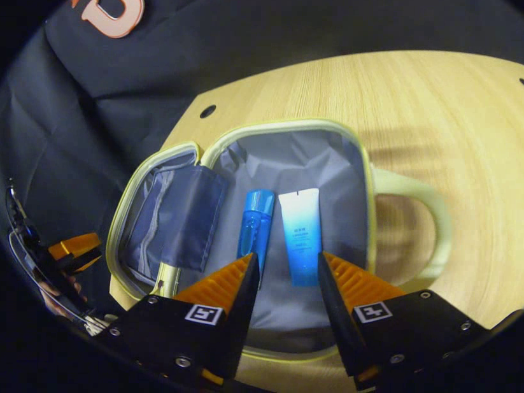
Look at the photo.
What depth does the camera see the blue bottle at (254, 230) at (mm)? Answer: Approx. 217 mm
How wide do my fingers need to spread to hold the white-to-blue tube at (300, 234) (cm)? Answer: Approx. 3.8 cm
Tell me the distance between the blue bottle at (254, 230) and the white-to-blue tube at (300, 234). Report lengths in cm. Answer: Approx. 5.2 cm
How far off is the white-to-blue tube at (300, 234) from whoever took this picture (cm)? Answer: Approx. 20.0 cm
